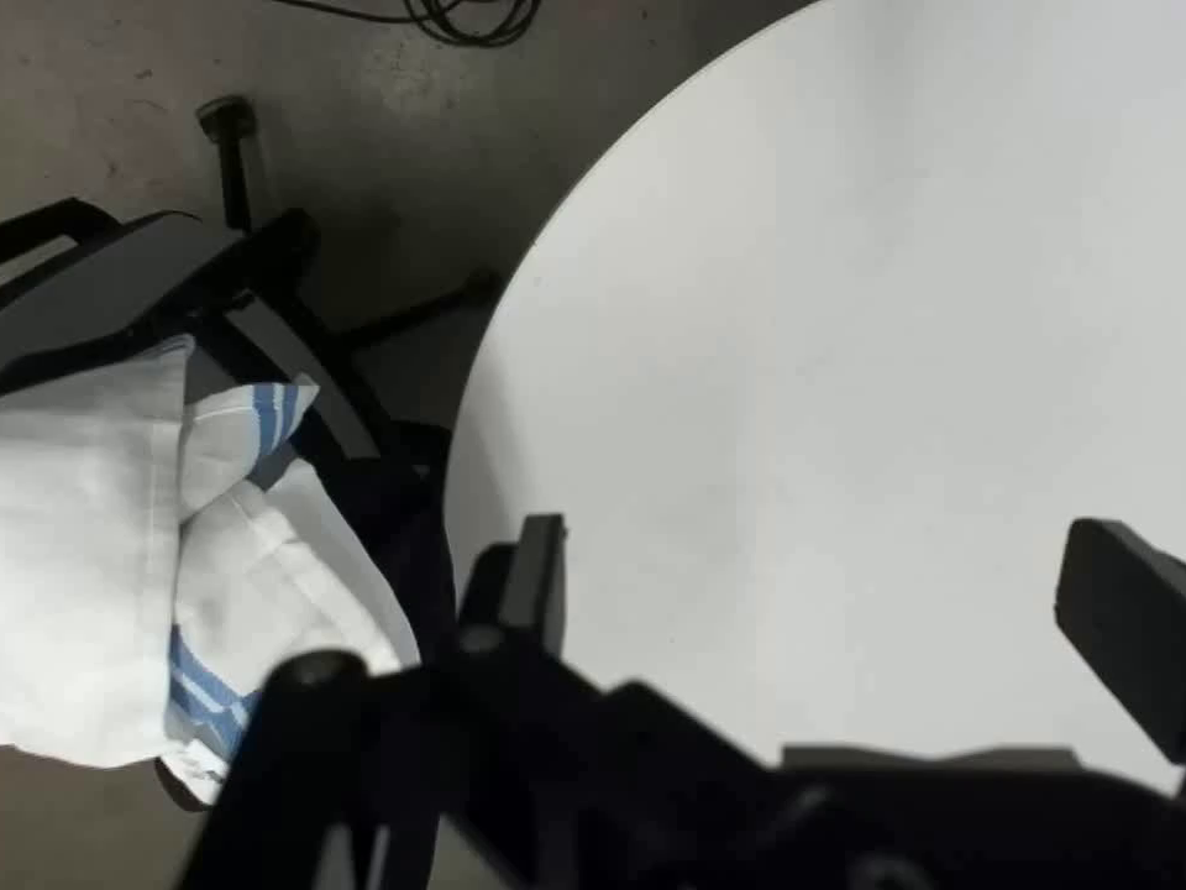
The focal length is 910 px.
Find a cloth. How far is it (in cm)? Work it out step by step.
Location: (101, 579)
Edge pixels: (56, 381), (171, 754)
Apparent span = √((171 − 56)² + (754 − 381)²) = 390 px
Actual span ≈ 18.1 cm
Distance from the camera = focal length × actual span / apparent span = 910 × 18.1 / 390 = 42.2 cm
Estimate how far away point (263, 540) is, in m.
0.418
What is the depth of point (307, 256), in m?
1.039
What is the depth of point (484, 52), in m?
1.379
